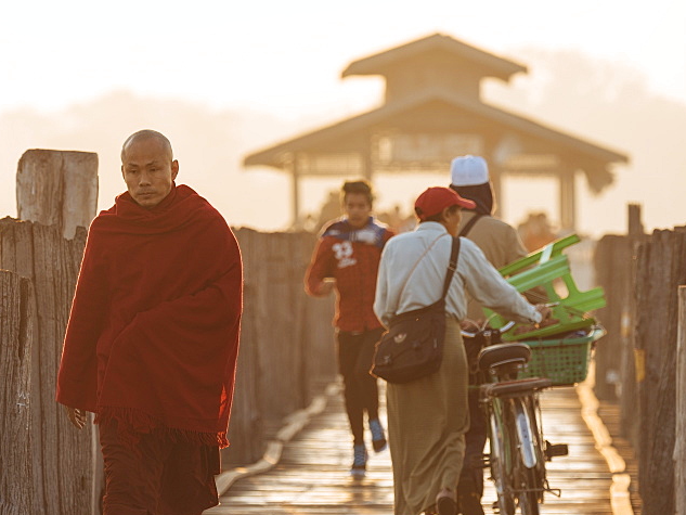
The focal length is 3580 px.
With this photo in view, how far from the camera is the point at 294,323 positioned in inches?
1266

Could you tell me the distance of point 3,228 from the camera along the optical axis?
15.8m

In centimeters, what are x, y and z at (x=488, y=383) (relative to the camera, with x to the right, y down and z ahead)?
(75, 65, 1848)

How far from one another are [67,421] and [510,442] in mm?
2676

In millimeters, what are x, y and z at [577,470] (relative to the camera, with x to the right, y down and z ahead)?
(1617, 1467, 24749)

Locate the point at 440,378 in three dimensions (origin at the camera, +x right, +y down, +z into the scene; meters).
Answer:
(0.48, 0.60, 17.61)

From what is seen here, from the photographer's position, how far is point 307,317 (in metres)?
35.2

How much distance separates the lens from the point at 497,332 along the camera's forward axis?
18.6 metres

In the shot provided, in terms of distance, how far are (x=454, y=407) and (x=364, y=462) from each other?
6.76m

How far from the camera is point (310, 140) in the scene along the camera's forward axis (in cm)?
6802

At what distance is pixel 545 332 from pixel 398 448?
94 centimetres

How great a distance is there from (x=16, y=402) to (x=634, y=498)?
29.1 ft

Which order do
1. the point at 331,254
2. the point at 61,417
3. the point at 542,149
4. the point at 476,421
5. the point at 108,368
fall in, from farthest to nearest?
the point at 542,149 → the point at 331,254 → the point at 476,421 → the point at 61,417 → the point at 108,368

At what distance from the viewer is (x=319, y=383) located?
39.8 meters

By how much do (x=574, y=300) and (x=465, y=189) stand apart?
6.46 ft

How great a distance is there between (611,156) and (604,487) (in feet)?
151

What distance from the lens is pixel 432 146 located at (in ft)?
226

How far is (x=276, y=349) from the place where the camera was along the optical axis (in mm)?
31070

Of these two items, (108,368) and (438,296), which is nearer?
(108,368)

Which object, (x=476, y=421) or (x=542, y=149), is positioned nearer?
(x=476, y=421)

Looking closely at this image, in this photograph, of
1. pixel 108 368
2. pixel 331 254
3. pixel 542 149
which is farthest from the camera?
pixel 542 149

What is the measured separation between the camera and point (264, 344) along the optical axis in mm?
28946

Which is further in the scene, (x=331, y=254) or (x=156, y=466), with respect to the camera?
(x=331, y=254)
